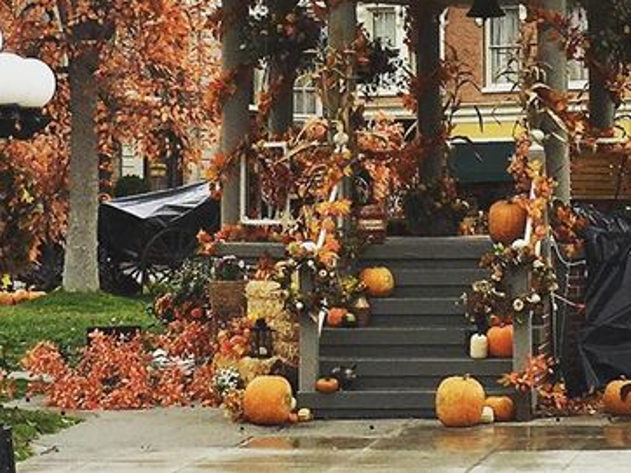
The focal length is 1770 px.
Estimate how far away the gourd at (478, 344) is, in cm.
1289.8
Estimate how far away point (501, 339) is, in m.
12.852
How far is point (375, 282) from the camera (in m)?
13.609
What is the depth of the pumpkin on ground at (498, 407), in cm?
1237.5
